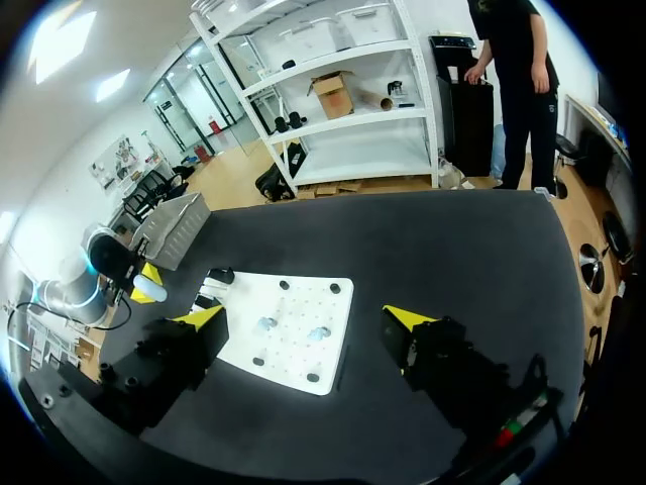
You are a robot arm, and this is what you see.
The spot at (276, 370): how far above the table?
0.0 centimeters
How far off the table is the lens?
25.9 centimeters
